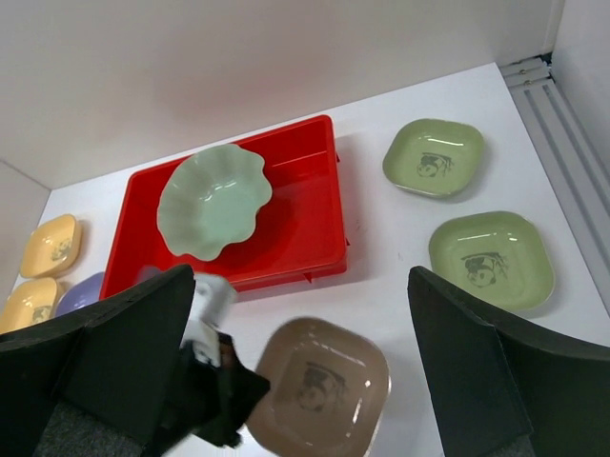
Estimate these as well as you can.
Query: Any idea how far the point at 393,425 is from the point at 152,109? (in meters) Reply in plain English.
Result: As the crow flies, the point at 393,425 to the point at 152,109 is 0.711 metres.
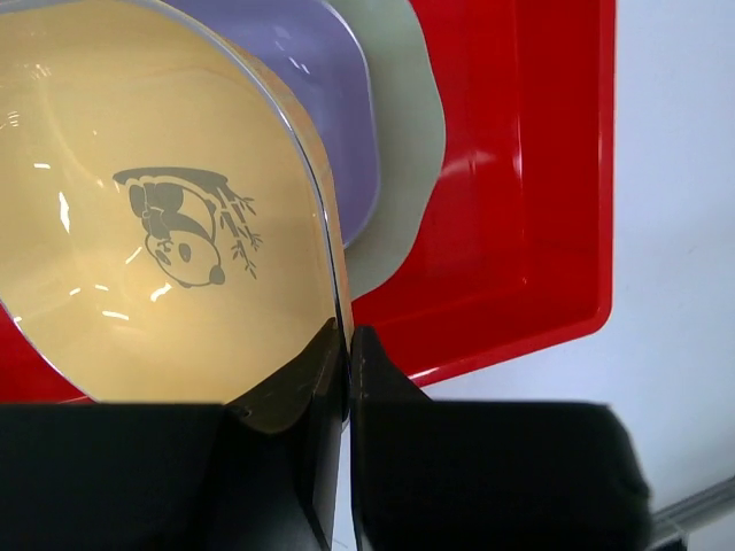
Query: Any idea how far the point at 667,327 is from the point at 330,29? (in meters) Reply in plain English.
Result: As the crow flies, the point at 667,327 to the point at 330,29 is 0.440 metres.
